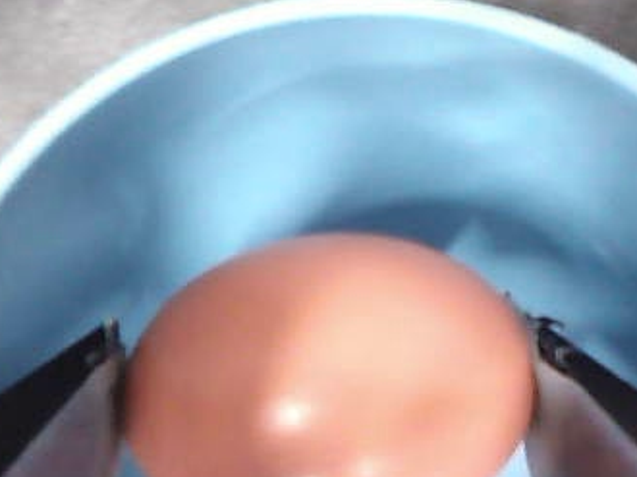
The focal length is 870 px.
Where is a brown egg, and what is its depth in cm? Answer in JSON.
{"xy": [331, 389], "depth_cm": 10.3}
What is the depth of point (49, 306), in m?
0.129
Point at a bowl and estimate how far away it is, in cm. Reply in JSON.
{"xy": [462, 128], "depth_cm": 12.6}
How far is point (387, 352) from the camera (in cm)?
10.6
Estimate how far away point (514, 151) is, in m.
0.127
